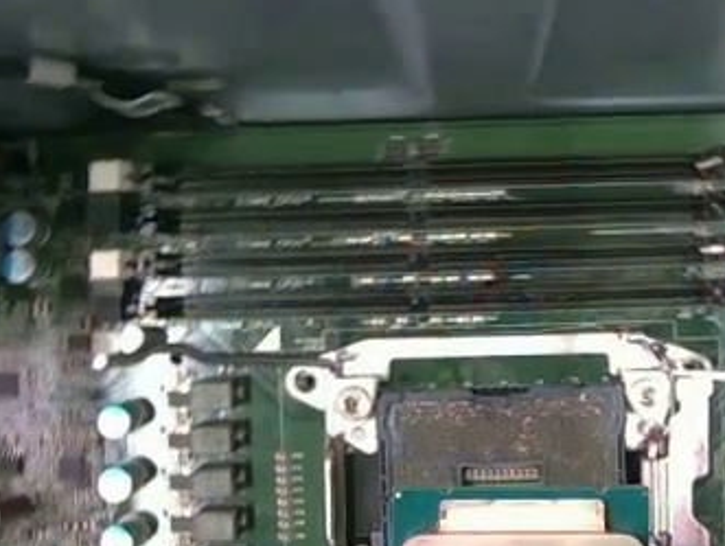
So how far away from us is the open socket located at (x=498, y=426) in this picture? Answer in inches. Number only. 8.1
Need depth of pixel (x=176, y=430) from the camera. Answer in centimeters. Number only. 21.9
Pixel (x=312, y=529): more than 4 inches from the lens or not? yes
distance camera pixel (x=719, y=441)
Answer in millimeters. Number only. 202
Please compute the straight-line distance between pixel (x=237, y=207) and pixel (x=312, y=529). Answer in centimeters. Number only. 8.0
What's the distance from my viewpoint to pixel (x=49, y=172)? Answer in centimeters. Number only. 22.6
